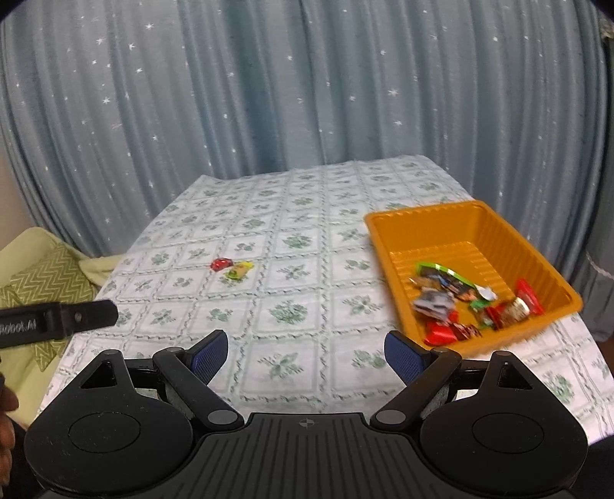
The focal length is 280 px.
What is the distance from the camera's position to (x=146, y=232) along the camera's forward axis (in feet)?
2.229

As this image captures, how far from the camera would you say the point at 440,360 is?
0.082m

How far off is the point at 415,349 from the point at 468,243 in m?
0.401

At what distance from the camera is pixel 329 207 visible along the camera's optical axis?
0.603m

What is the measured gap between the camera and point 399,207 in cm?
55.6

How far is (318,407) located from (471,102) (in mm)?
1027

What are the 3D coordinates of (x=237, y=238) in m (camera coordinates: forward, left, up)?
(0.563, 0.137, 0.055)

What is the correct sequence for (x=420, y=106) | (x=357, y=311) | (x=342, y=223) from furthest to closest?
(x=420, y=106), (x=342, y=223), (x=357, y=311)

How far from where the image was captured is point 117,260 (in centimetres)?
102.6

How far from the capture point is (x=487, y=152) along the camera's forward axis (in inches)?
32.30

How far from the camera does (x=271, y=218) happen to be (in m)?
0.599

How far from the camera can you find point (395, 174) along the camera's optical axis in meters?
0.708

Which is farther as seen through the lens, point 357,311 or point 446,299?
point 357,311

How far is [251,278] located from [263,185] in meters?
0.425

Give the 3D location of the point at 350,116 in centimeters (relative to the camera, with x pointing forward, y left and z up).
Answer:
(83.6, -14.3, 48.3)

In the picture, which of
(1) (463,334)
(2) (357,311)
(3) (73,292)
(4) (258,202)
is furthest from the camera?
(3) (73,292)

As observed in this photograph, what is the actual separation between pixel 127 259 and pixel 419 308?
0.620 metres

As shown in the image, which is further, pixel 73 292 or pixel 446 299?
pixel 73 292

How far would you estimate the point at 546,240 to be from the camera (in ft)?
3.266

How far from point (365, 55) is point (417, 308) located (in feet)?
2.680

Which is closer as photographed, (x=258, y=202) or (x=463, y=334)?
(x=463, y=334)

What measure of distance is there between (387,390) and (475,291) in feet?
0.547

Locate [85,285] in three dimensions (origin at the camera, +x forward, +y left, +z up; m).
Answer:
(0.986, 0.968, -0.088)
